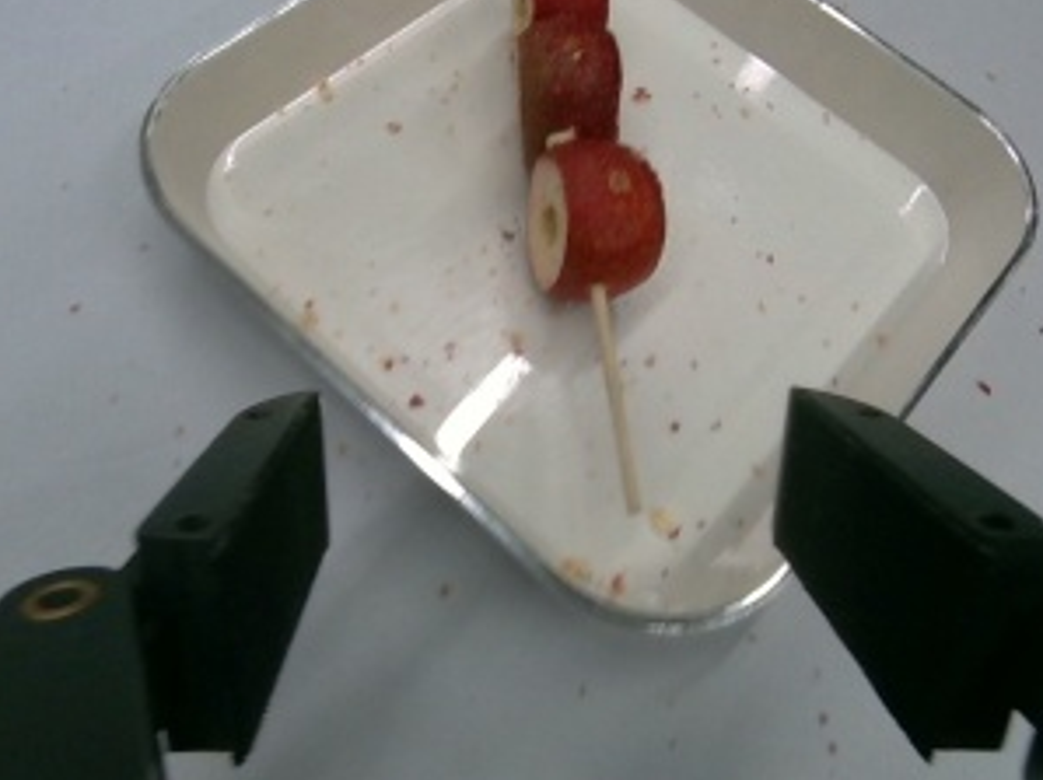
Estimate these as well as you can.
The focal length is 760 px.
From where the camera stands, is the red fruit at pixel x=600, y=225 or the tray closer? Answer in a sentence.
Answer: Comparing the red fruit at pixel x=600, y=225 and the tray, the smaller distance from the camera belongs to the red fruit.
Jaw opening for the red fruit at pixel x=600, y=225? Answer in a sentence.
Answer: A grasp on the red fruit at pixel x=600, y=225 requires a jaw opening of about 26 mm.
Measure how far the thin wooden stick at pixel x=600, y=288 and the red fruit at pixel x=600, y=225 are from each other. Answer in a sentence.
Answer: The distance from the thin wooden stick at pixel x=600, y=288 to the red fruit at pixel x=600, y=225 is 12 mm.
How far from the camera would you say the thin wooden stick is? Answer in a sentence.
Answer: Looking through the camera, the thin wooden stick is about 145 mm away.
